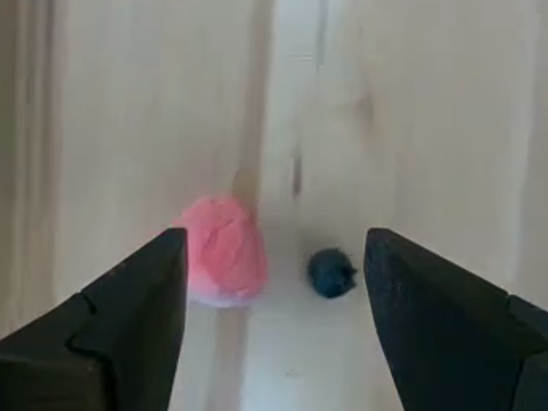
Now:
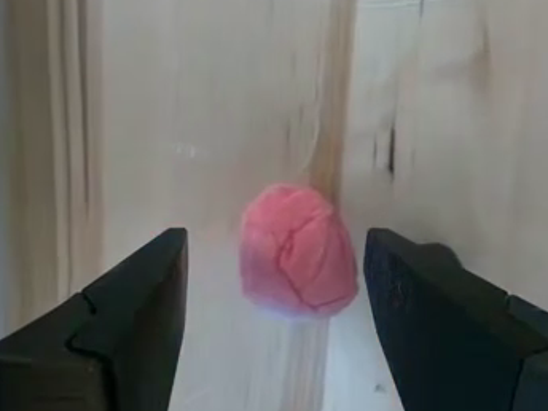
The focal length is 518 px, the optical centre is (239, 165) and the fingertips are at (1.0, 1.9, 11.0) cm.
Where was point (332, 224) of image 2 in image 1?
[247, 227]
